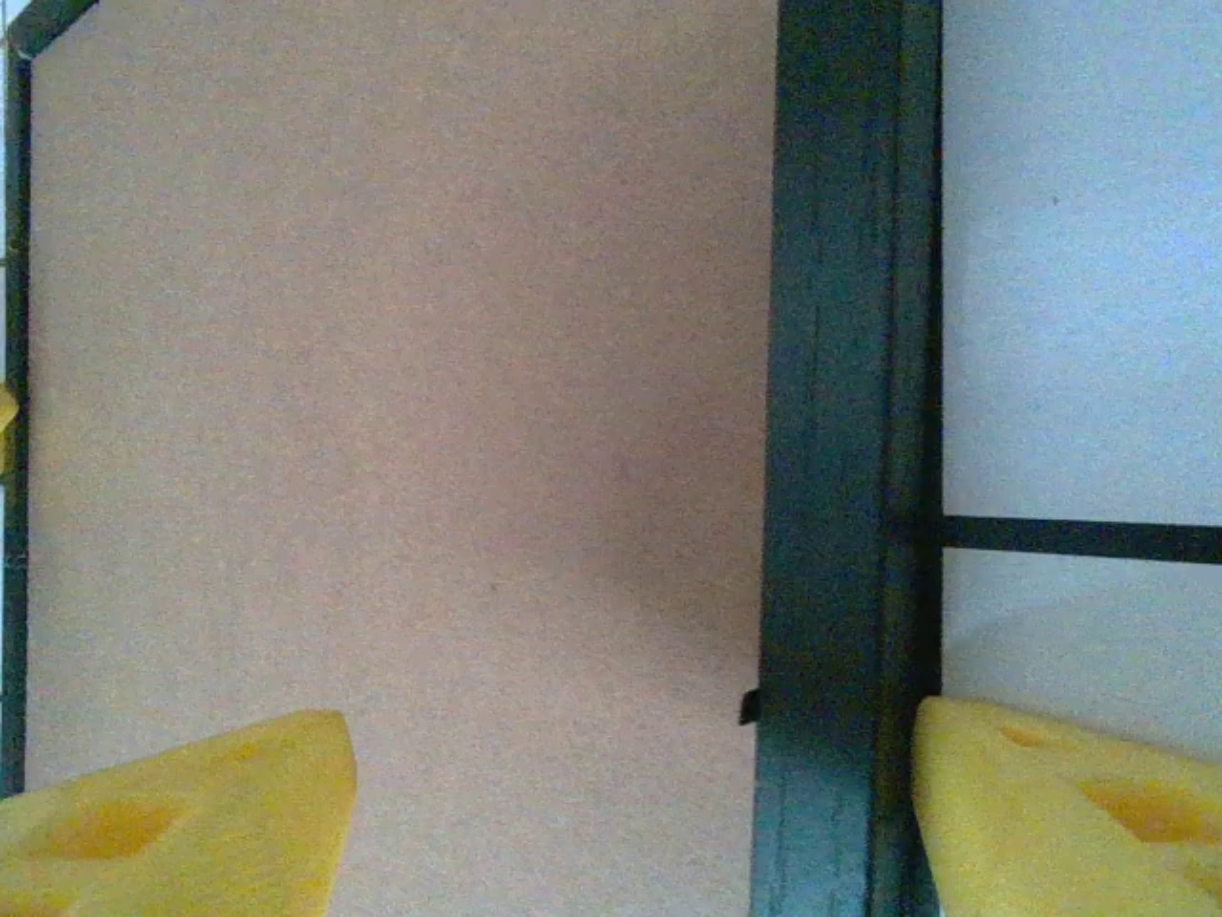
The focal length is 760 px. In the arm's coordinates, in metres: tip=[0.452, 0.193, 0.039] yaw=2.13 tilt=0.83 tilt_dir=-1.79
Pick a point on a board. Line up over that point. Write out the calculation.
Board: at (382, 383)
Going straight down, the gripper lands at: (722, 708)
Offset right in the image ≈ -0.080 m
Offset up in the image ≈ 0.059 m
Image right, in the arm's axes = (cos(yaw), sin(yaw)) = (cos(2.13), sin(2.13)) = (-0.531, 0.848)
Image up, in the arm's axes = (-sin(yaw), cos(yaw)) = (-0.848, -0.531)
Move = offset right × image right + offset up × image up = -0.080 × (-0.531, 0.848) + 0.059 × (-0.848, -0.531) = (-0.008, -0.099) m
Goal = tip + move = (0.452, 0.193) + (-0.008, -0.099) = (0.444, 0.094) m
Length of the move = √((-0.008)² + (-0.099)²) = 0.099 m
Lined up before moving (within 0.02 m)? 0.099 ≥ 0.02, so no
